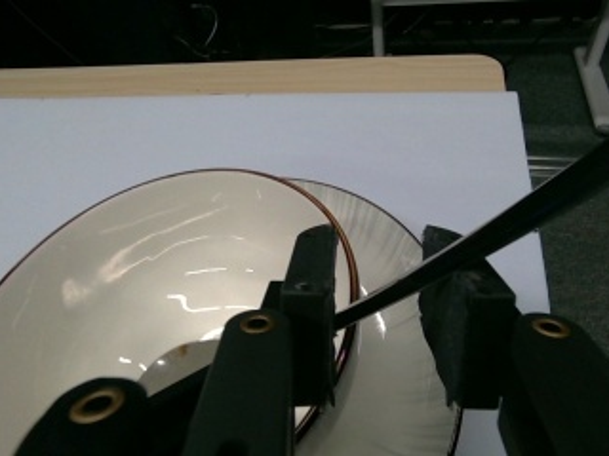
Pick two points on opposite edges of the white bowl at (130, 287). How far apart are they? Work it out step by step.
Real size ≈ 6.4 cm
Opposite edges: (72, 221), (152, 363)
Apparent size = √((152 - 72)² + (363 - 221)²) = 163 px
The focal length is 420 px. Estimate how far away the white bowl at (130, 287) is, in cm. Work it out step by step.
Distance = focal length × real size / apparent size = 420 × 6.4 / 163 = 16.5 cm
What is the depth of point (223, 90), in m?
0.38
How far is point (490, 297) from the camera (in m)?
0.07
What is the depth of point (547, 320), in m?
0.07
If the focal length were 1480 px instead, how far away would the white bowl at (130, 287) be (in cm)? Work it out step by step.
Distance = focal length × real size / apparent size = 1480 × 6.4 / 163 = 58.1 cm
